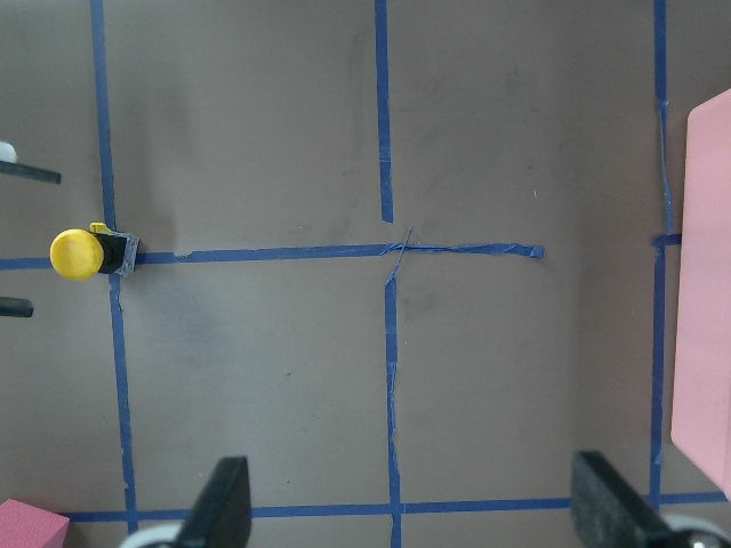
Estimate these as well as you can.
Determine the distance from the spot at (543, 282) to the spot at (511, 428). (Unit: inches) Around 5 inches
Determine the distance from the spot at (231, 274) to the spot at (59, 530). (Unit: inches) Around 11 inches
Determine the distance from the spot at (364, 422) to the spot at (10, 497). (Unit: inches) Around 13 inches
Determine whether the spot at (231, 274) is positioned at a distance of less than 12 inches from the camera. (yes/no) No
Camera distance of the spot at (364, 422) in inches? Around 19 inches
